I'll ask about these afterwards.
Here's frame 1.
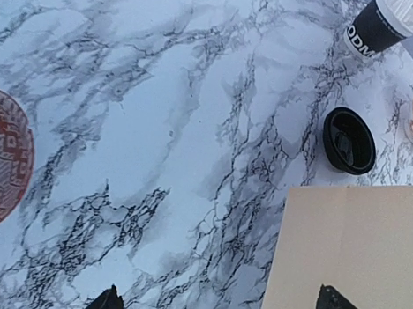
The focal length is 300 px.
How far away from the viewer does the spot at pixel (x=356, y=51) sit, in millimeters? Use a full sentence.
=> In this image, the depth of the spot at pixel (x=356, y=51) is roughly 418 mm.
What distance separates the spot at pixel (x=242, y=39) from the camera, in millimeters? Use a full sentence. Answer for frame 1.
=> The spot at pixel (x=242, y=39) lies at roughly 354 mm from the camera.
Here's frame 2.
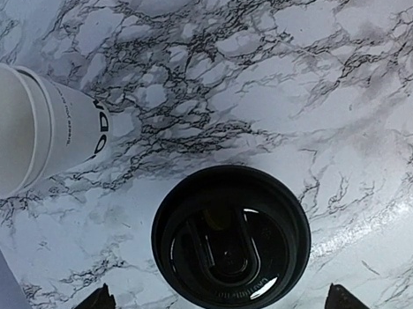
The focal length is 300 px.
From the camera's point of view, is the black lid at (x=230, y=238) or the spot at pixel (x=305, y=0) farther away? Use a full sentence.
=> Of the spot at pixel (x=305, y=0) and the black lid at (x=230, y=238), the more distant from the viewpoint is the spot at pixel (x=305, y=0).
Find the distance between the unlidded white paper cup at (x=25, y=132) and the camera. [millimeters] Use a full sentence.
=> In camera coordinates, the unlidded white paper cup at (x=25, y=132) has a depth of 169 mm.
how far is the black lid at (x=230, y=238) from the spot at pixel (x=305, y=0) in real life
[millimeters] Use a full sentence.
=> The real-world distance between the spot at pixel (x=305, y=0) and the black lid at (x=230, y=238) is approximately 221 mm.
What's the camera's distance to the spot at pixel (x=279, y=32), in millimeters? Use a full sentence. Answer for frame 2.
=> The camera depth at the spot at pixel (x=279, y=32) is 246 mm.
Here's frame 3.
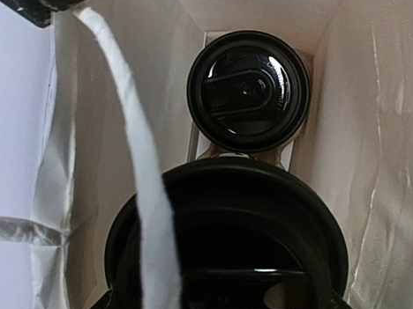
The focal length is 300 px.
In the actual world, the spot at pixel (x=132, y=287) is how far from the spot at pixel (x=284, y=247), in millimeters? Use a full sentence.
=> From the spot at pixel (x=132, y=287) to the spot at pixel (x=284, y=247) it is 48 mm.
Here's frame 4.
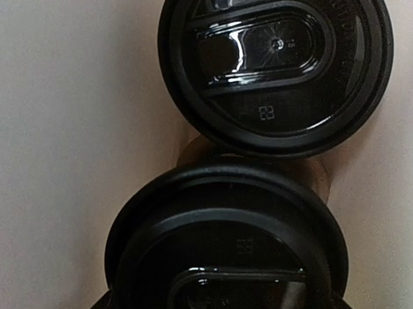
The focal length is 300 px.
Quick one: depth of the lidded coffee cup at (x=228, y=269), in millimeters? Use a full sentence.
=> The distance from the camera to the lidded coffee cup at (x=228, y=269) is 78 mm.
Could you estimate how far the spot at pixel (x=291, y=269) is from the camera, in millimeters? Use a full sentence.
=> Looking through the camera, the spot at pixel (x=291, y=269) is about 75 mm away.
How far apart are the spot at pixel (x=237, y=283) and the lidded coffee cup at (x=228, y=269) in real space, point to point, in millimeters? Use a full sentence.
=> From the spot at pixel (x=237, y=283) to the lidded coffee cup at (x=228, y=269) it is 5 mm.
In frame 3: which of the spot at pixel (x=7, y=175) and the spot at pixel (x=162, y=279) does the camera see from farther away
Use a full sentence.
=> Depth comparison of the spot at pixel (x=7, y=175) and the spot at pixel (x=162, y=279): the farther is the spot at pixel (x=7, y=175).
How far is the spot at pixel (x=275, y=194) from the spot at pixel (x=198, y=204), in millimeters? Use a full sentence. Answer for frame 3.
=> A straight line from the spot at pixel (x=275, y=194) to the spot at pixel (x=198, y=204) would be 24 mm long.
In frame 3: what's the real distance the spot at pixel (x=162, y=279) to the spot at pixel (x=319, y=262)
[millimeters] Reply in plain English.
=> Straight-line distance, the spot at pixel (x=162, y=279) to the spot at pixel (x=319, y=262): 45 mm.
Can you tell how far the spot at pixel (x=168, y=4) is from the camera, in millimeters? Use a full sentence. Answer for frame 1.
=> The distance between the camera and the spot at pixel (x=168, y=4) comes out to 335 mm.
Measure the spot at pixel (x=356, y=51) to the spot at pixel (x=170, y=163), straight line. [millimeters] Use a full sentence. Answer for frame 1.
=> In the real scene, the spot at pixel (x=356, y=51) and the spot at pixel (x=170, y=163) are separated by 353 mm, point to point.
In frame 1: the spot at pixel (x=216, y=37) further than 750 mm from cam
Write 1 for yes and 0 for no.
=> 0
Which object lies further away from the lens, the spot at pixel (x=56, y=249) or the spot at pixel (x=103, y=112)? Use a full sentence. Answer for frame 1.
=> Between the spot at pixel (x=103, y=112) and the spot at pixel (x=56, y=249), the one that lies farther from the camera is the spot at pixel (x=103, y=112).
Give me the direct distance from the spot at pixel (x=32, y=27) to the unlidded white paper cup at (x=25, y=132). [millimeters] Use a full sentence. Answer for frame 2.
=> From the spot at pixel (x=32, y=27) to the unlidded white paper cup at (x=25, y=132) it is 196 mm.
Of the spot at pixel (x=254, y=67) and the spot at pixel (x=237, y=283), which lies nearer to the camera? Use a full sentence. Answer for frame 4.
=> Of the spot at pixel (x=254, y=67) and the spot at pixel (x=237, y=283), nearest the camera position is the spot at pixel (x=237, y=283).
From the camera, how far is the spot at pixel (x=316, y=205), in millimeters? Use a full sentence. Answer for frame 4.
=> In camera coordinates, the spot at pixel (x=316, y=205) has a depth of 88 mm.
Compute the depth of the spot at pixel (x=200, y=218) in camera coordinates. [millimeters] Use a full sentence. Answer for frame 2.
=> As far as I can tell, the spot at pixel (x=200, y=218) is 145 mm from the camera.
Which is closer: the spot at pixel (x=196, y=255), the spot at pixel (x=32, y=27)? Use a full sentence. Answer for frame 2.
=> Of the spot at pixel (x=196, y=255) and the spot at pixel (x=32, y=27), the lower depth value goes to the spot at pixel (x=196, y=255).
